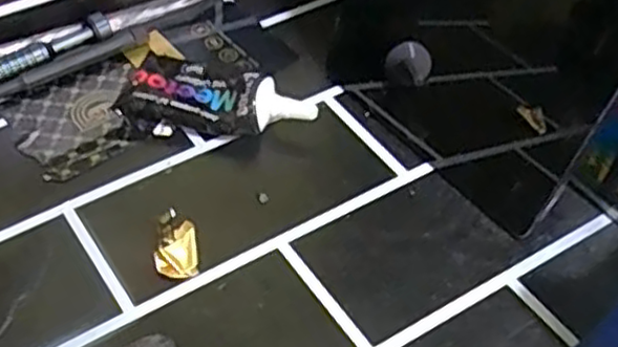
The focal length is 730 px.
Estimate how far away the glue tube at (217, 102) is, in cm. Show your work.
Edges: (123, 89), (316, 118)
Real span ≈ 10.1 cm
Span in pixels = √((316 − 123)² + (118 − 89)²) = 195 px
Depth = focal length × real span / span in pixels = 730 × 10.1 / 195 = 37.8 cm
